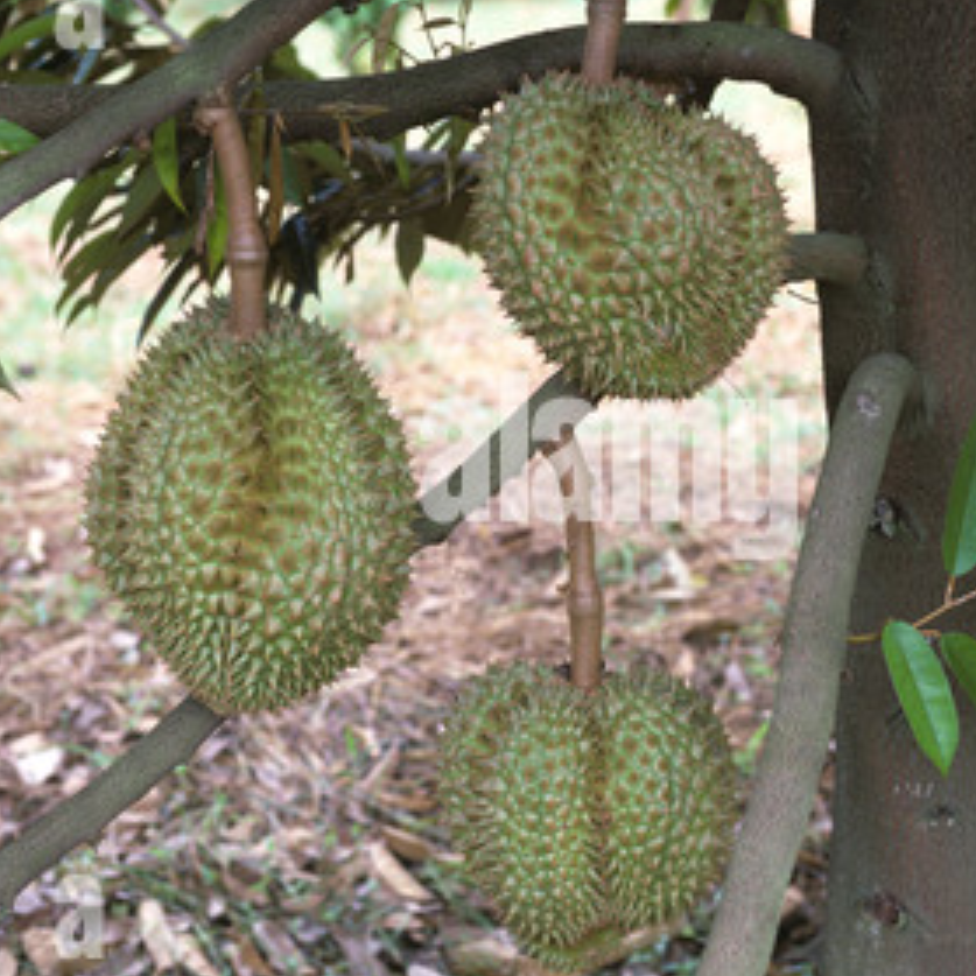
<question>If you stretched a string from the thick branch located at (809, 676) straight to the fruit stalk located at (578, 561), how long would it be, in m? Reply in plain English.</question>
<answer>Around 0.29 metres.</answer>
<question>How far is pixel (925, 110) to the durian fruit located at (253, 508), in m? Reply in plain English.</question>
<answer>It's about 0.62 metres.</answer>
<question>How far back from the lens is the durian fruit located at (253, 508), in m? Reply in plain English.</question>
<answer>About 1.43 metres from the camera.</answer>
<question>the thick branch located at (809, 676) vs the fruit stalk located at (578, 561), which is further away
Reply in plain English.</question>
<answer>The fruit stalk is further.</answer>
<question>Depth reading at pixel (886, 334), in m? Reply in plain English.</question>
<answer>Approximately 1.79 metres.</answer>
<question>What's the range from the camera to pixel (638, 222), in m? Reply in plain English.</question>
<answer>The camera is 1.45 metres from pixel (638, 222).</answer>
